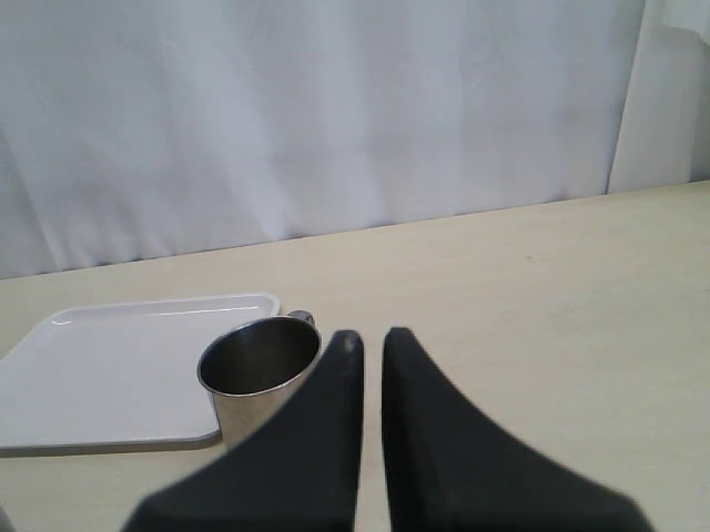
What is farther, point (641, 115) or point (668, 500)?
point (641, 115)

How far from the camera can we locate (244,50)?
61.9 centimetres

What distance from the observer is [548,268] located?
57.3 centimetres

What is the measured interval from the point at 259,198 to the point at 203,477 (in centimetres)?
65.9

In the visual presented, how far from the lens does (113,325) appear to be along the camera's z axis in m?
0.589

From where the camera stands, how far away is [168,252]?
2.424 feet

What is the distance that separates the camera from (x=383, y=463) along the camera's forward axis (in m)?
0.370

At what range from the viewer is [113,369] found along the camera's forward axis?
51.4 cm

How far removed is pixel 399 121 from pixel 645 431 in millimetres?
428

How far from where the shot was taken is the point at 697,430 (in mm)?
361

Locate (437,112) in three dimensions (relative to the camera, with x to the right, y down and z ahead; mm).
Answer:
(101, -160, 662)

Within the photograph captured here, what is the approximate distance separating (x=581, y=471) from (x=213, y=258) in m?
0.505

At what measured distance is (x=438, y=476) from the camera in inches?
2.44

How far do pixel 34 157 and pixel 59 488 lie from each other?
17.06 inches

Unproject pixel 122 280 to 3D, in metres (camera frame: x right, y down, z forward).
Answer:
(-0.289, 0.045, 0.687)

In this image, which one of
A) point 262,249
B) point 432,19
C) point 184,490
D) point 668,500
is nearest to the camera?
point 184,490

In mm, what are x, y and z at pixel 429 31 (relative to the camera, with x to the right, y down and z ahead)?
(85, -240, 618)

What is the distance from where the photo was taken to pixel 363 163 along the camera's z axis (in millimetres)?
689

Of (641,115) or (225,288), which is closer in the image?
(225,288)

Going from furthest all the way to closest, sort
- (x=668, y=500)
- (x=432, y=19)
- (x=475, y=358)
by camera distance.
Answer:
(x=432, y=19)
(x=475, y=358)
(x=668, y=500)

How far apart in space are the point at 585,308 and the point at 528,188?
255 millimetres

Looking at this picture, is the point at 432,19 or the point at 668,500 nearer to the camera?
the point at 668,500

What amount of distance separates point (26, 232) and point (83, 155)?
143 mm
